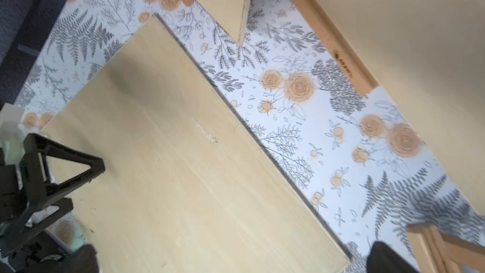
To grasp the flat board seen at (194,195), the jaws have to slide left.
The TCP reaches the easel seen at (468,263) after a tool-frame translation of twenty-three centimetres to the right, sixteen centimetres down and eleven centimetres forward.
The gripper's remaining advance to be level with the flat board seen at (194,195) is twenty-five centimetres.
